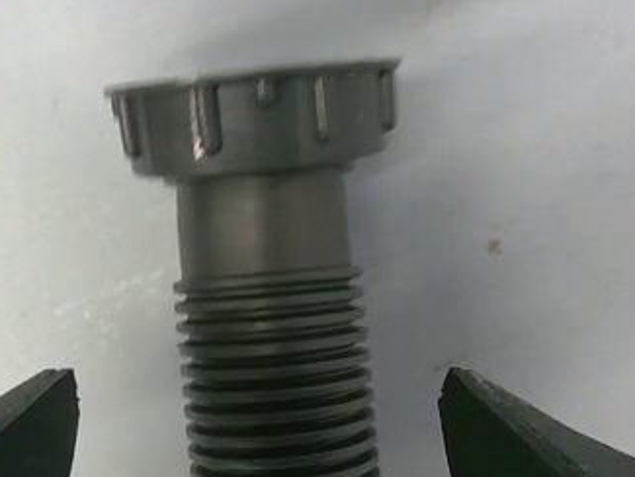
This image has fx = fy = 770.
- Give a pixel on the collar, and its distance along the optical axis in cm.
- (254, 120), 15.5 centimetres
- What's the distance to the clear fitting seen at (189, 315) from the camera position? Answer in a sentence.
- I can't find the clear fitting in this picture.
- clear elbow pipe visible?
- No
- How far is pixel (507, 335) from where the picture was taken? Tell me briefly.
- Somewhere near 23.3 centimetres.
